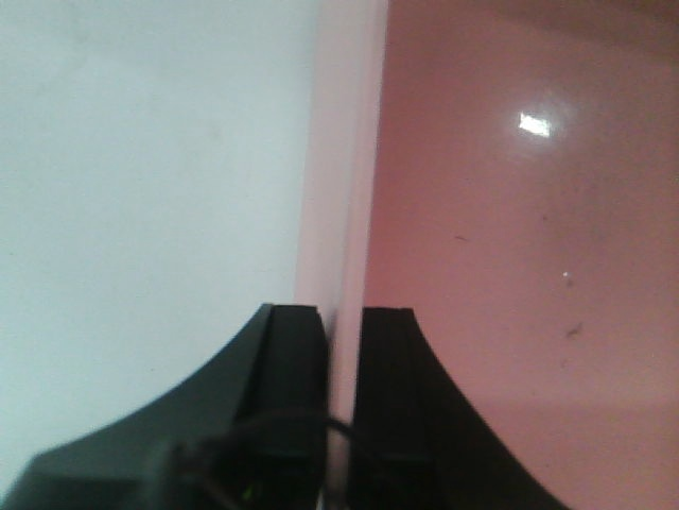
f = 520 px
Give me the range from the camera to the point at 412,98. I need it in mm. 193 mm, roughly.
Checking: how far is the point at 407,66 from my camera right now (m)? About 0.195 m from the camera.
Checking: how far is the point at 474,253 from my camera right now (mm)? Maybe 195 mm.
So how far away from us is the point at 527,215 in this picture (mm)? 199 mm.
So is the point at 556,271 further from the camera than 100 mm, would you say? yes
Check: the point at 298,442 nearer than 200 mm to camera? yes
